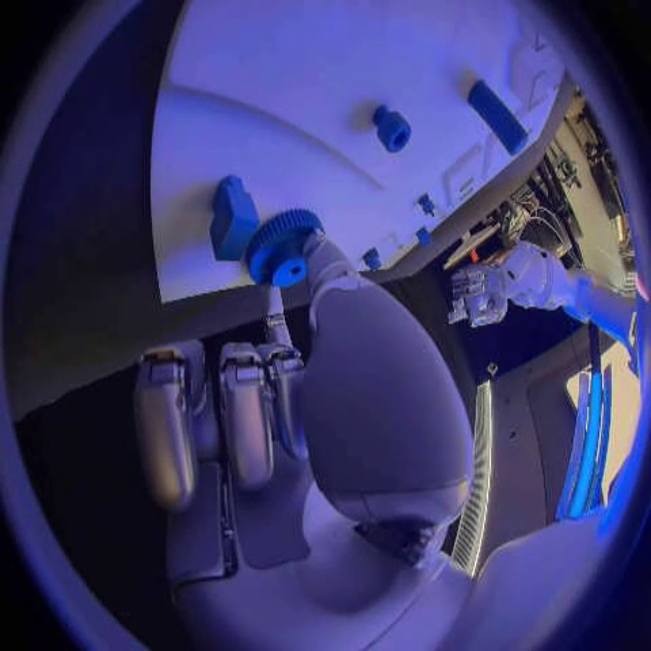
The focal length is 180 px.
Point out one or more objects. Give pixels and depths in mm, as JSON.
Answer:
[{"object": "gear", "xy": [282, 247], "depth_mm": 111}]

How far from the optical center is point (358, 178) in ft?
0.346

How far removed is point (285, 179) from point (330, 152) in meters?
0.027

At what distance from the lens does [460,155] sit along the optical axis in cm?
11.8

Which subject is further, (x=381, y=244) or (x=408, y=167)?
(x=381, y=244)

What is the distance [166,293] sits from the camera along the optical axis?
0.098 metres

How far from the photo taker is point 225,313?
0.179 m

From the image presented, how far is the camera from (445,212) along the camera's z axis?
23.7 cm

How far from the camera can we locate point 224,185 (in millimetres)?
63

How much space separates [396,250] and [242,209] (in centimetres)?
28.7

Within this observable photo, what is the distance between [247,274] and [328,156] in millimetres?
96

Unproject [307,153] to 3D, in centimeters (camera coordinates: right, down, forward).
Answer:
(-0.7, -6.8, 7.5)

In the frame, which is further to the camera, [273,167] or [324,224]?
[324,224]

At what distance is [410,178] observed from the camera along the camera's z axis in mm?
126

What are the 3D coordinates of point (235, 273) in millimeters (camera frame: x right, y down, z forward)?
(-66, -33, 129)

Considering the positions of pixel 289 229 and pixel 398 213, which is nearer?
pixel 289 229

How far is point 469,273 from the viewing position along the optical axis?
0.308m

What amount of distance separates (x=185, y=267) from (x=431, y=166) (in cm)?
20.5
